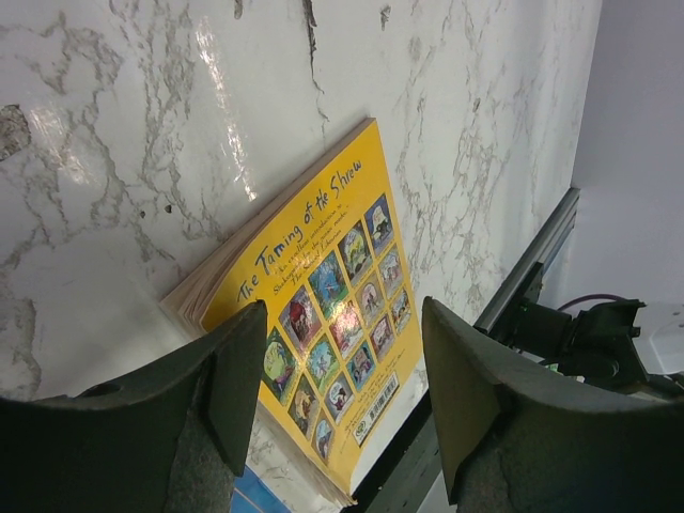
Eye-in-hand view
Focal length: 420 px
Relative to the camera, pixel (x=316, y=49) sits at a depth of 16.8cm.
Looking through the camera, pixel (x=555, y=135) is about 49.3cm away.
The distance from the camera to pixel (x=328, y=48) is 17.3cm.
